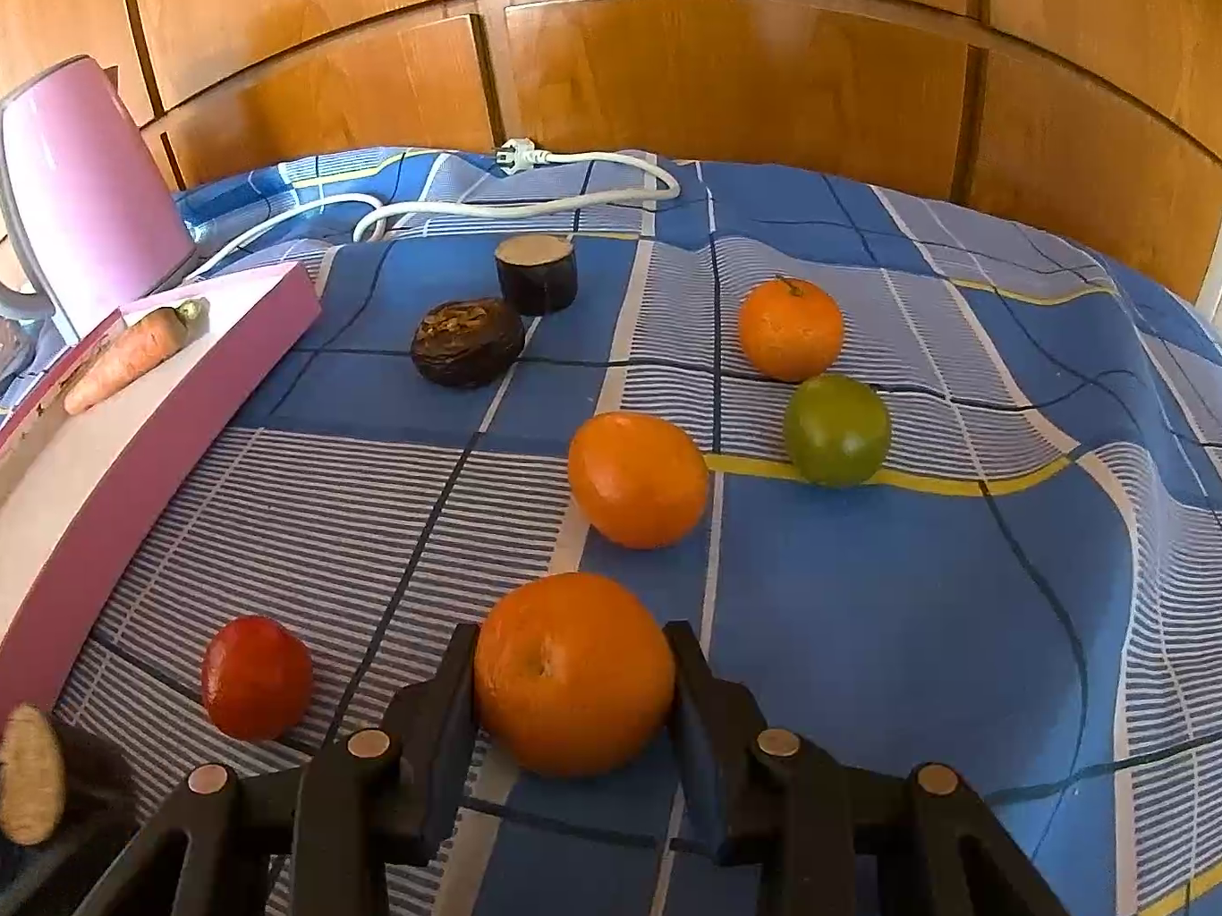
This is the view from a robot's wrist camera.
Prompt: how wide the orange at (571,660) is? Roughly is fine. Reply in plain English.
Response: About 4 centimeters across.

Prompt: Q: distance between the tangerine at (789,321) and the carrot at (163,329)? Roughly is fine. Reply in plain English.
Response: About 31 centimeters apart.

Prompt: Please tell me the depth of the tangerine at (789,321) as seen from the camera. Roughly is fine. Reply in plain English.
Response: It's 17 centimeters away.

